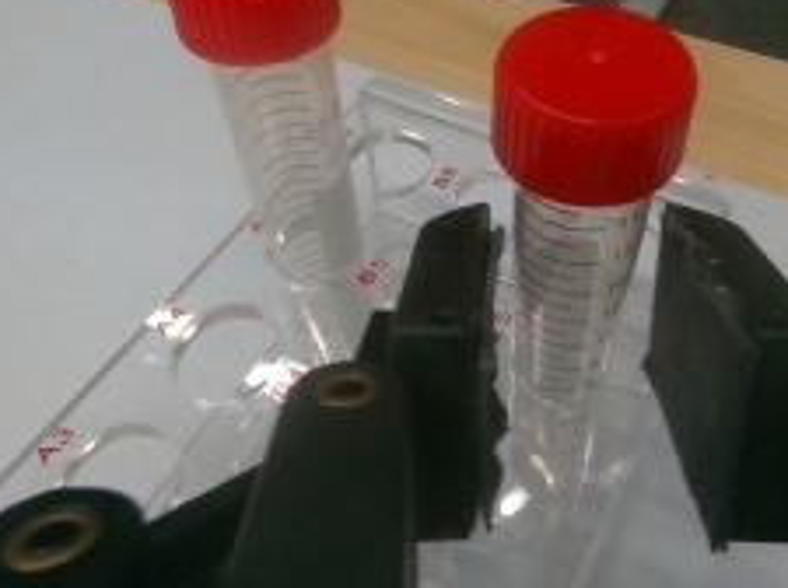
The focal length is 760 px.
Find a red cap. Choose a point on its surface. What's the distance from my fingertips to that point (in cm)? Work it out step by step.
Where the fingertips would meet: pixel (559, 274), depth ≈ 11.2 cm
Red cap: pixel (597, 75), depth ≈ 6.5 cm
Ahead = object depth − fingertip depth = 6.5 − 11.2 = -4.7 cm
Right of the fingertips ≈ 0.0 cm
Down from the fingertips ≈ -2.0 cm
Distance = √(ahead² + right² + down²) = √((-4.7)² + 0.0² + (-2.0)²) = 5.1 cm
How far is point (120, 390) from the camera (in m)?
0.117
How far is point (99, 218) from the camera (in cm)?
23.2
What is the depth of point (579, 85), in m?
0.064
